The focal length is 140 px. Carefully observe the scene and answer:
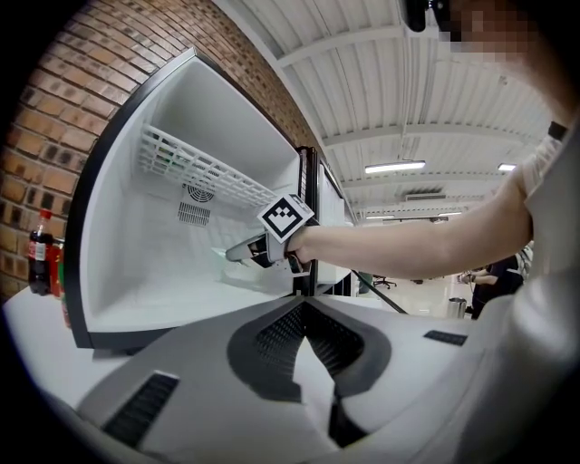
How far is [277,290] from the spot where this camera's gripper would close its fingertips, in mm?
260

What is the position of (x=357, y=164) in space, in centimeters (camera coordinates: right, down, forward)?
(130.1, -143.1, 271.1)

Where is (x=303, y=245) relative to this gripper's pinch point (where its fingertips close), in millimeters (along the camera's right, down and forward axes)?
(1, -23, 153)

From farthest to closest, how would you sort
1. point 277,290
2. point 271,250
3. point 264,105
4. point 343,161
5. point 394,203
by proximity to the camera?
point 394,203
point 343,161
point 264,105
point 277,290
point 271,250

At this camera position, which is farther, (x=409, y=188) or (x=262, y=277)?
(x=409, y=188)

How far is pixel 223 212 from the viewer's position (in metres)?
0.389

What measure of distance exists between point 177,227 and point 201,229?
0.067 metres

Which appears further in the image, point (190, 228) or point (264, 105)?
point (264, 105)

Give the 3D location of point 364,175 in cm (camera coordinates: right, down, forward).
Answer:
(166.3, -135.6, 310.5)

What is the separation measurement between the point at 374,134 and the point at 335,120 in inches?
26.07

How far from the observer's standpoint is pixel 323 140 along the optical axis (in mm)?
2154

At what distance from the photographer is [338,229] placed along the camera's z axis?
0.243 meters

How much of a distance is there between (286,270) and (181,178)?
32.3 cm

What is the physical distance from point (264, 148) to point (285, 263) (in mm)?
331

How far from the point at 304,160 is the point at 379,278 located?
4.051 m

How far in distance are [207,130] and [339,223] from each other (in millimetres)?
630

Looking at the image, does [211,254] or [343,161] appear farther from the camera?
[343,161]

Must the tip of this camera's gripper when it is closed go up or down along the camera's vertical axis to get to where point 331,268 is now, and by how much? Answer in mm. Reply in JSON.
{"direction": "down", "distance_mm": 59}

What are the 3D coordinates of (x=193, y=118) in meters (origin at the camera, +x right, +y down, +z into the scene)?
(-0.247, -0.262, 0.220)

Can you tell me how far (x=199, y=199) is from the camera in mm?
321

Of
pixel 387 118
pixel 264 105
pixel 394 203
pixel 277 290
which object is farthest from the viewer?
pixel 394 203

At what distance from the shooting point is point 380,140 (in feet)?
6.387

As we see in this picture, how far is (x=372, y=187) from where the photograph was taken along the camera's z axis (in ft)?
11.078

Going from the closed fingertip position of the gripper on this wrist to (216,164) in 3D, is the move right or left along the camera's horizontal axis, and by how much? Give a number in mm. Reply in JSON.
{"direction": "left", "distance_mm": 163}

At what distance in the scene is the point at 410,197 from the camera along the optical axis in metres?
3.341

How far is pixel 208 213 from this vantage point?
349 mm

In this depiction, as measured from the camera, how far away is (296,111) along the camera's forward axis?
119.2cm
